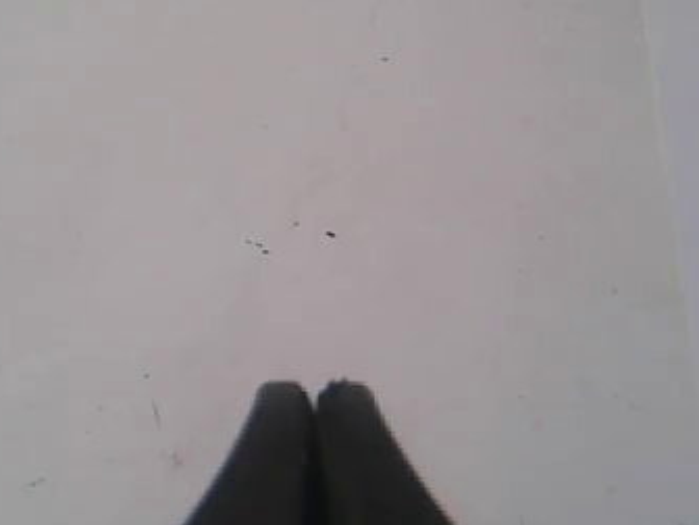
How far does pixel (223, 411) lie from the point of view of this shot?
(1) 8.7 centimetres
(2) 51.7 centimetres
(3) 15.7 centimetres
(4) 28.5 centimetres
(4)
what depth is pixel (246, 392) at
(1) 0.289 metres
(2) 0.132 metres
(1)
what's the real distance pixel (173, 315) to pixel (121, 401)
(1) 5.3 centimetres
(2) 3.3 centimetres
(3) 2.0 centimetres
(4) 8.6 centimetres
(2)
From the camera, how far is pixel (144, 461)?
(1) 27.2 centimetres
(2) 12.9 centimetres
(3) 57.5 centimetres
(1)
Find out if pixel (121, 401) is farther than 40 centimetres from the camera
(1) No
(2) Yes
(1)
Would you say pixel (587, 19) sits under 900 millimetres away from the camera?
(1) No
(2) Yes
(2)
